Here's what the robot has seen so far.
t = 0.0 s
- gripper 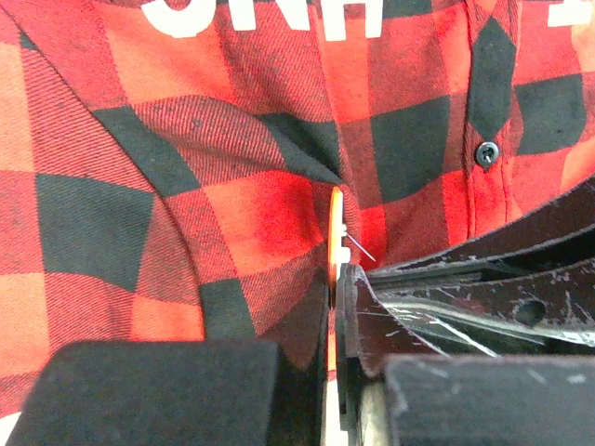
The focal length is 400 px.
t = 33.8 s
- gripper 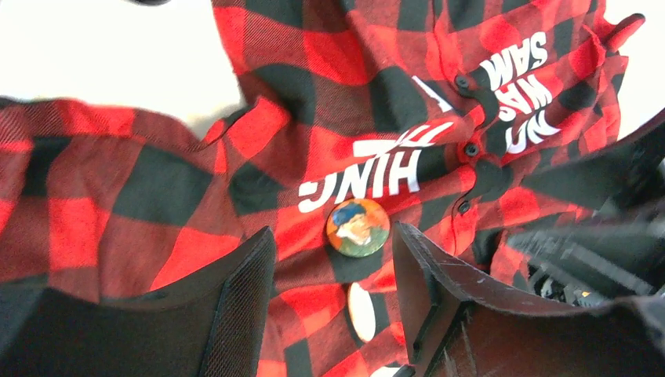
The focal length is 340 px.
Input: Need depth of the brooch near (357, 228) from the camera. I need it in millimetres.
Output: 231 millimetres
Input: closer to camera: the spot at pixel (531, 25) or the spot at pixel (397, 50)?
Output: the spot at pixel (397, 50)
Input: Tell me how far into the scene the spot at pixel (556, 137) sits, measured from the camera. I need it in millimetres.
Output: 349 millimetres
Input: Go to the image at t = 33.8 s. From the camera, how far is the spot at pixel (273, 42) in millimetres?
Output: 196 millimetres
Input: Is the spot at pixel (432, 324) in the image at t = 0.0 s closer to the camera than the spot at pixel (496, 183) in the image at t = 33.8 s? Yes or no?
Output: yes
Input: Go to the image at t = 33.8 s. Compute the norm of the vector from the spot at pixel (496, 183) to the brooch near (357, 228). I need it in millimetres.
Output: 153 millimetres
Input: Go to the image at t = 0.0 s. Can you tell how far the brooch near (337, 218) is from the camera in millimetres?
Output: 130 millimetres
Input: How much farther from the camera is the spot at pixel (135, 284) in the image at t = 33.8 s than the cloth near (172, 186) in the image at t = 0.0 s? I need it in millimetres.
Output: 34 millimetres
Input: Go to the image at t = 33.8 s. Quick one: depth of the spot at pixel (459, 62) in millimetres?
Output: 294 millimetres
